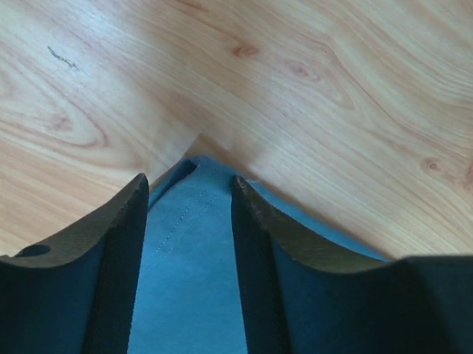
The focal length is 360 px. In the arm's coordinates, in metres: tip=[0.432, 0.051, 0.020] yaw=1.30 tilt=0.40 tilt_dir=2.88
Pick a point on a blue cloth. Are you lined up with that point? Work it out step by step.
Blue cloth: pixel (188, 310)
Spot straight below the gripper: (188, 179)
Error right in the picture ≈ -0.001 m
Error up in the picture ≈ -0.091 m
Picture right, in the arm's axes = (cos(yaw), sin(yaw)) = (cos(1.30), sin(1.30)) = (0.267, 0.964)
Picture up, in the arm's axes = (-sin(yaw), cos(yaw)) = (-0.964, 0.267)
Move = error right × picture right + error up × picture up = -0.001 × (0.267, 0.964) + (-0.091) × (-0.964, 0.267) = (0.087, -0.025) m
Target = tip + move = (0.432, 0.051) + (0.087, -0.025) = (0.519, 0.026) m
Distance to move = √(0.087² + (-0.025)²) = 0.091 m
Lined up (within 0.02 m)? 0.091 ≥ 0.02, so no
